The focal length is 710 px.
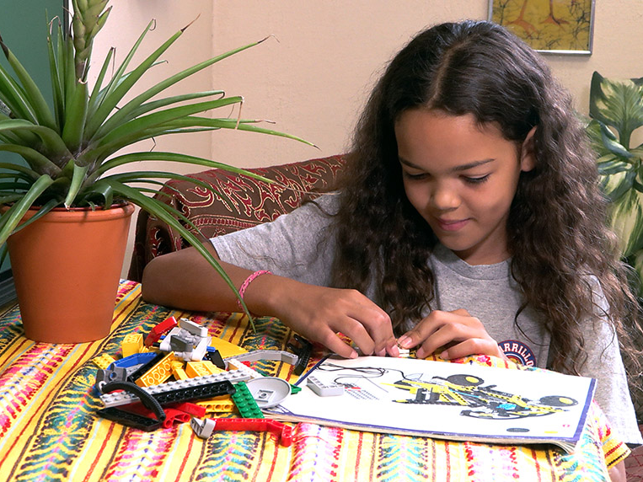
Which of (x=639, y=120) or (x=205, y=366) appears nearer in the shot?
(x=205, y=366)

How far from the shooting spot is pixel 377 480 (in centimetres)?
57

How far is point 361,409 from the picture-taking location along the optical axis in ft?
2.25

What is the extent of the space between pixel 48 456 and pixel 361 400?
11.6 inches

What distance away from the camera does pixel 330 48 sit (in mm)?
2709

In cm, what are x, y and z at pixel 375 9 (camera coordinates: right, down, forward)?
(20, -86, 266)

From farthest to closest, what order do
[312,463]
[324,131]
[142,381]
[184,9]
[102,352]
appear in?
[324,131]
[184,9]
[102,352]
[142,381]
[312,463]

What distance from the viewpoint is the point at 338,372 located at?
2.60ft

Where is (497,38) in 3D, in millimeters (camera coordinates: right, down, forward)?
(294, -339, 1192)

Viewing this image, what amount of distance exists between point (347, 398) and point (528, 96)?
2.26 feet

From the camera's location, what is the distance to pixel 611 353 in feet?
3.85

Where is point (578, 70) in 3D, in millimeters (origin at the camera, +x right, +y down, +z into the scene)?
(958, -636, 2661)

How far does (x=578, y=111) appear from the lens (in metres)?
2.64

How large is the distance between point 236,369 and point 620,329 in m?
0.78

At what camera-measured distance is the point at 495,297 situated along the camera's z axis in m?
1.27

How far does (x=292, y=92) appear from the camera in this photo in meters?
2.76

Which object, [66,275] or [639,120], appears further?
[639,120]

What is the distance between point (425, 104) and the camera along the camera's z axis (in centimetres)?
110

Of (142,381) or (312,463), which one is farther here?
(142,381)

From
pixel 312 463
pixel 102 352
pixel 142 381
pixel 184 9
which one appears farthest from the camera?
pixel 184 9

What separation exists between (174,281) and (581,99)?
2138 millimetres

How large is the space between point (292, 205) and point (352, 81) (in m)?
1.14

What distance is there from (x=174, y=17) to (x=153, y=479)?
1.94 metres
